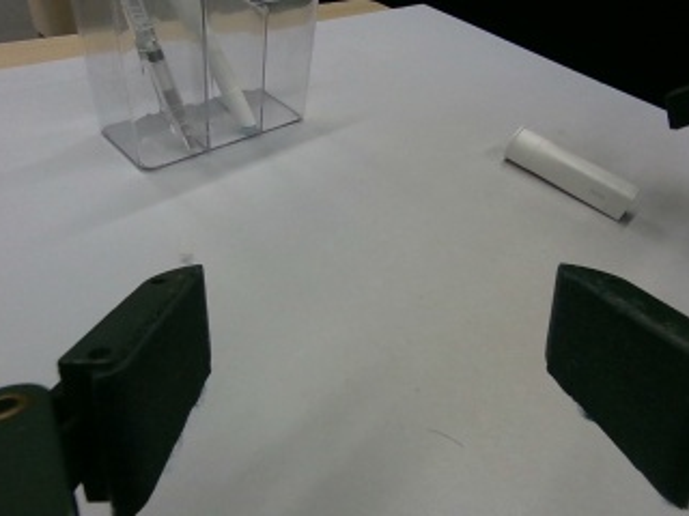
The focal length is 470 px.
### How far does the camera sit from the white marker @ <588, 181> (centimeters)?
30.8 cm

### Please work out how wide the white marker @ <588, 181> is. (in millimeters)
22 mm

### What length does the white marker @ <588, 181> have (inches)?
3.4 in

